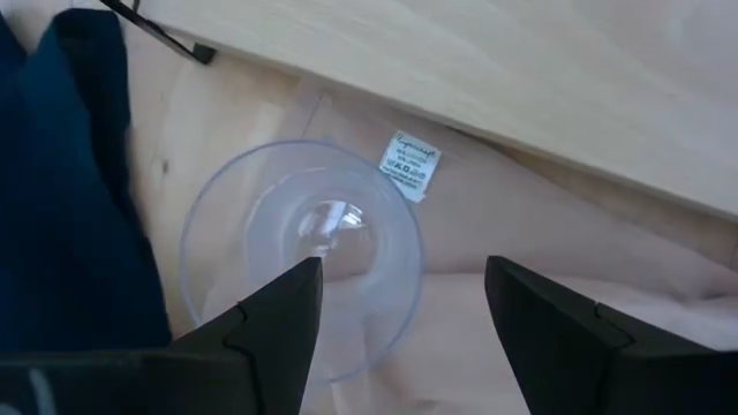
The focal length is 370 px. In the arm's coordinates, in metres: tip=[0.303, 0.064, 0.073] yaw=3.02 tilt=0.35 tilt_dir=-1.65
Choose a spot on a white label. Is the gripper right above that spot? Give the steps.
White label: at (411, 157)
Going straight down, the gripper lands at: (396, 250)
Gap right in the picture ≈ 0.008 m
Gap up in the picture ≈ 0.045 m
Picture right, in the arm's axes = (cos(yaw), sin(yaw)) = (cos(3.02), sin(3.02)) = (-0.993, 0.121)
Picture up, in the arm's axes = (-sin(yaw), cos(yaw)) = (-0.121, -0.993)
Move = gap right × picture right + gap up × picture up = 0.008 × (-0.993, 0.121) + 0.045 × (-0.121, -0.993) = (-0.013, -0.044) m
New position = tip + move = (0.303, 0.064) + (-0.013, -0.044) = (0.290, 0.020) m
Length of the move = √((-0.013)² + (-0.044)²) = 0.046 m
Lined up (within 0.02 m)? 0.046 ≥ 0.02, so no
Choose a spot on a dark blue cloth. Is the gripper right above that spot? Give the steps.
Dark blue cloth: at (81, 287)
Going straight down, the gripper lands at: (396, 250)
Gap right in the picture ≈ -0.133 m
Gap up in the picture ≈ -0.012 m
Picture right, in the arm's axes = (cos(yaw), sin(yaw)) = (cos(3.02), sin(3.02)) = (-0.993, 0.121)
Picture up, in the arm's axes = (-sin(yaw), cos(yaw)) = (-0.121, -0.993)
Move = gap right × picture right + gap up × picture up = -0.133 × (-0.993, 0.121) + (-0.012) × (-0.121, -0.993) = (0.134, -0.004) m
New position = tip + move = (0.303, 0.064) + (0.134, -0.004) = (0.437, 0.060) m
Length of the move = √(0.134² + (-0.004)²) = 0.134 m
Lined up (within 0.02 m)? 0.134 ≥ 0.02, so no
